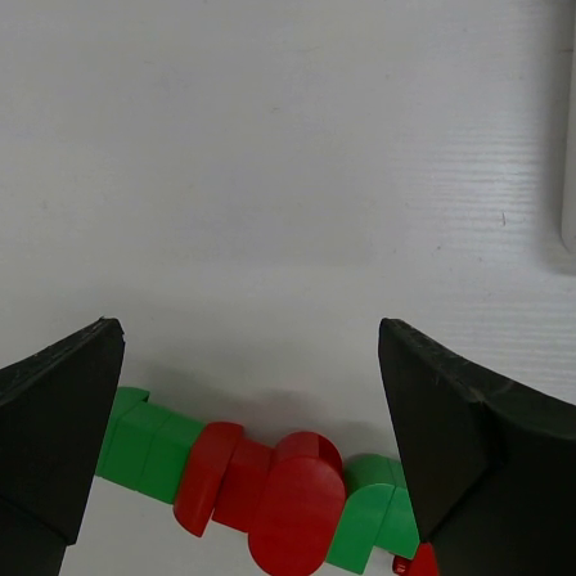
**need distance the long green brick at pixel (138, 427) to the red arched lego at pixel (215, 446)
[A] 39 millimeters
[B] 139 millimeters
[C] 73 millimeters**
A

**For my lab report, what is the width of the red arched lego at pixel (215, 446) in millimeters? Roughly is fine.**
19 millimeters

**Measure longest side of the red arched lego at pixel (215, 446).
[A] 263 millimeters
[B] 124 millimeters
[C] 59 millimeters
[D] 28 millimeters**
C

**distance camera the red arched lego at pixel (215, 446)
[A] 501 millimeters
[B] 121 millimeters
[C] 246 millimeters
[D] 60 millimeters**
C

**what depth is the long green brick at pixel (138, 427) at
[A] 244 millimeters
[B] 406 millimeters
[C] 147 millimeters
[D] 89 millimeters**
A

